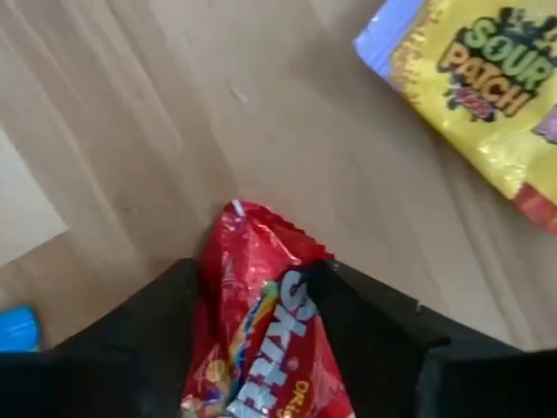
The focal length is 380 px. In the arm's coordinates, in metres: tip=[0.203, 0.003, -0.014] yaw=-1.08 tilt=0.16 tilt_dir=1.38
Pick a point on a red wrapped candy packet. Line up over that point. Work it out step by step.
Red wrapped candy packet: pixel (261, 331)
Spot straight below the gripper: (264, 273)
Error right in the picture: about 0.000 m
Error up in the picture: about -0.008 m
Picture right, in the arm's axes = (cos(yaw), sin(yaw)) = (cos(-1.08), sin(-1.08)) = (0.471, -0.882)
Picture up, in the arm's axes = (-sin(yaw), cos(yaw)) = (0.882, 0.471)
Move = error right * picture right + error up * picture up = 0.000 * (0.471, -0.882) + (-0.008) * (0.882, 0.471) = (-0.007, -0.004) m
Goal = tip + move = (0.203, 0.003) + (-0.007, -0.004) = (0.196, -0.001) m
Distance to move = sqrt((-0.007)^2 + (-0.004)^2) = 0.008 m
Lined up before moving (within 0.02 m)? 0.008 < 0.02, so yes
